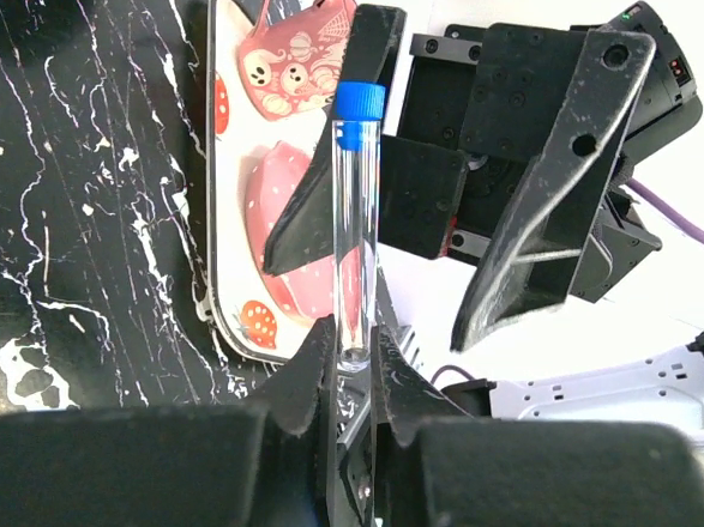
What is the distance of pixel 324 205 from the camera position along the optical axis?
0.575ft

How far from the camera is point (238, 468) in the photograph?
0.126 feet

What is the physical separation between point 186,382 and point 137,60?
0.738ft

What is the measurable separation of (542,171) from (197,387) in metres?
0.249

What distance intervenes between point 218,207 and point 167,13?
6.41 inches

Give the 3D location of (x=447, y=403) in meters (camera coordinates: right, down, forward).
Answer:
(0.018, 0.026, 0.086)

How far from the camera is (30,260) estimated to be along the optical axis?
8.80 inches

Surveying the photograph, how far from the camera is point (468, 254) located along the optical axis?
218 millimetres

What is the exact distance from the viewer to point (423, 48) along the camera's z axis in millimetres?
206

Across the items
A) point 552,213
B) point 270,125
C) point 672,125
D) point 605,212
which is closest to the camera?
point 552,213

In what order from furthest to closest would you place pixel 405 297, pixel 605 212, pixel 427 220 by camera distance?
pixel 405 297 → pixel 605 212 → pixel 427 220

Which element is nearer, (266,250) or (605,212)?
(266,250)

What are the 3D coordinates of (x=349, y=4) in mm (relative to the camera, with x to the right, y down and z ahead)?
(-2, -232, 421)

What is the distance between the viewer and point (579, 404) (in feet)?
1.414

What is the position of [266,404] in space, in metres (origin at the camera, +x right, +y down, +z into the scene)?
(-0.015, 0.025, 0.082)

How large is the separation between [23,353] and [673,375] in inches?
18.83

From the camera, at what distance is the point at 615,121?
153 mm

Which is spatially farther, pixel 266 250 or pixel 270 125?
pixel 270 125

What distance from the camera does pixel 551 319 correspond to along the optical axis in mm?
756

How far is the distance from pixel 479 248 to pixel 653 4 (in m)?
0.640

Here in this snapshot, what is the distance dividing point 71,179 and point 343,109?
202 millimetres

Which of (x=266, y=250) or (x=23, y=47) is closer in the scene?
(x=266, y=250)

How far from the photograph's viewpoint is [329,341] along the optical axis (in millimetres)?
127
